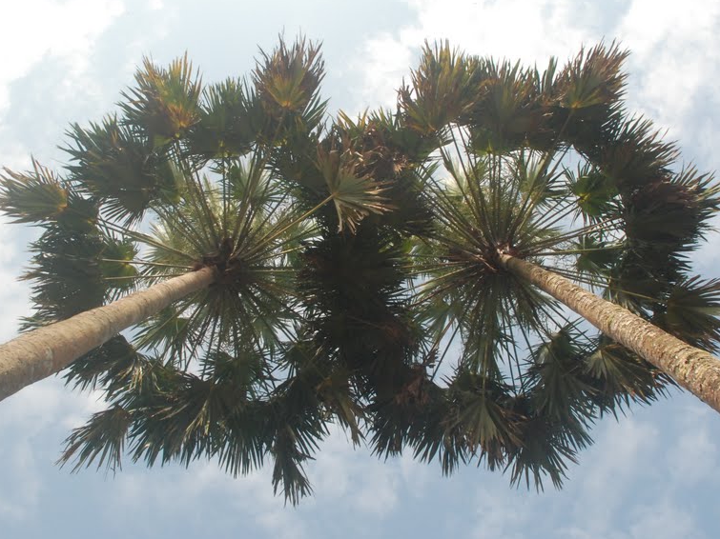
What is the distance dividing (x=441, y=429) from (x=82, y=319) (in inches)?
200

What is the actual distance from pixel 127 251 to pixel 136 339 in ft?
4.42

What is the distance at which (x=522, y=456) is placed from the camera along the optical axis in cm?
915

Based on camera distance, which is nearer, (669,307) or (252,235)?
(669,307)

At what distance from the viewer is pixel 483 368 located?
961cm

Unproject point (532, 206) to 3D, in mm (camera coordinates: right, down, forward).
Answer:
(2658, -976, 10153)

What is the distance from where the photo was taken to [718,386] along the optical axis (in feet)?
16.9

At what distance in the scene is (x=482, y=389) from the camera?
9.56m

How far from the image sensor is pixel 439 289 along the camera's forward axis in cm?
1044

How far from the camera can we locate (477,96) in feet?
31.1

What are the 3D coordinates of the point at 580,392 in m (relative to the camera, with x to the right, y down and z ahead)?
(2.99, 1.68, 8.98)

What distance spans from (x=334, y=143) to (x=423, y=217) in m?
1.66

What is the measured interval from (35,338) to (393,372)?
16.0 feet

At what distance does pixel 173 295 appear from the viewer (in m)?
8.48

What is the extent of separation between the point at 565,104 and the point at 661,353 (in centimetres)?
469

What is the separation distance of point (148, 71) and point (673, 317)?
7.66 metres

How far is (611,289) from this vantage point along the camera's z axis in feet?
30.4

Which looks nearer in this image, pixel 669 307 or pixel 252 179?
pixel 669 307

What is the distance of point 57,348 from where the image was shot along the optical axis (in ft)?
18.4

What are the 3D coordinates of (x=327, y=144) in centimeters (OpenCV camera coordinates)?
(-45, -174, 923)
